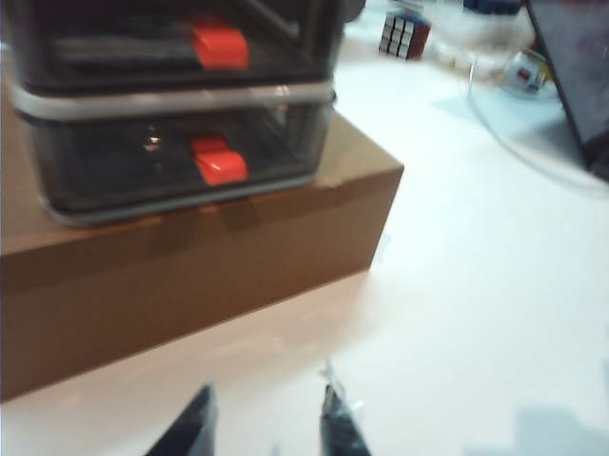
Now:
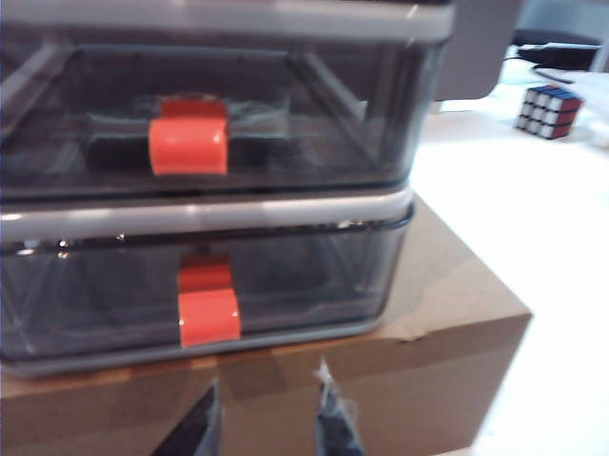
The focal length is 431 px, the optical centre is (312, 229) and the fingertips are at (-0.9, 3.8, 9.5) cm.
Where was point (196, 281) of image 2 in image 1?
[205, 147]
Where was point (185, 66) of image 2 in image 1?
out of view
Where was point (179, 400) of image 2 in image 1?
[194, 235]
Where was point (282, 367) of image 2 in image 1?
[257, 209]
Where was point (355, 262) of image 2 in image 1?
[294, 138]
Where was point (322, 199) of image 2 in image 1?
[284, 85]
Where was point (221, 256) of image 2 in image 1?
[215, 132]
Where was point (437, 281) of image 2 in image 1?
[344, 152]
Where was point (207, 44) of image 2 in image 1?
out of view
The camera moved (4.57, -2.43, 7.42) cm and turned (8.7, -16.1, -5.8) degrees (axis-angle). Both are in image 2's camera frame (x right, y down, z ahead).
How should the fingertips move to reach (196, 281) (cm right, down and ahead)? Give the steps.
In image 1: (205, 147)
Lens distortion: small
Corrected for the turn = (205, 147) rotated by (-8.7, 16.1, 5.8) degrees = (334, 211)
Parallax in x = 334 - 196 = 138 px
Pixels from centre = 334 - 312 = 22 px
Depth = (focal length * move right - pixels from centre * move ahead) / parallax = (431 * 4.57 - 22 * 7.42) / 138 = (1969.67 - 163.24) / 138 = 1806.43 / 138 = 13.1 cm
Right of the camera = (x - centre x) * depth / focal length = (196 - 312) * 13.1 / 431 = -3.5 cm
Down from the camera = (y - centre y) * depth / focal length = (281 - 229) * 13.1 / 431 = 1.6 cm
Offset = (right, down, depth) - fingertips = (-3.5, 1.6, 13.1) - (-0.9, 3.8, 9.5) = (-2.6, -2.2, 3.6) cm
Would closing now pinch that exact spot? no
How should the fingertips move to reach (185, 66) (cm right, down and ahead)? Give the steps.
In image 1: out of view, so can't triangulate
Estimated depth: about 10.2 cm
Right of the camera = (x - centre x) * depth / focal length = (185 - 312) * 10.2 / 431 = -3.0 cm
Down from the camera = (y - centre y) * depth / focal length = (66 - 229) * 10.2 / 431 = -3.9 cm
Offset = (right, down, depth) - fingertips = (-3.0, -3.9, 10.2) - (-0.9, 3.8, 9.5) = (-2.1, -7.7, 0.7) cm
Would closing now pinch that exact spot? no
